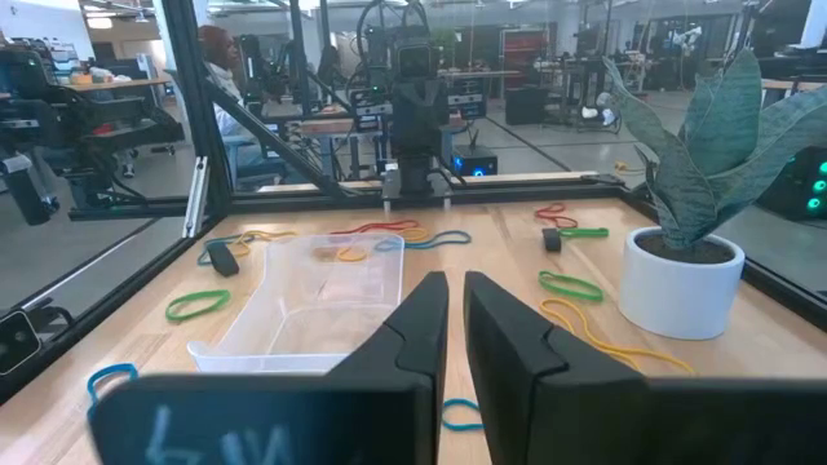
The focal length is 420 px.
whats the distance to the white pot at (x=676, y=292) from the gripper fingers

34.2 centimeters

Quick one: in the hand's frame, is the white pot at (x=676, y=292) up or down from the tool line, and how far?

down by 12.3 centimeters

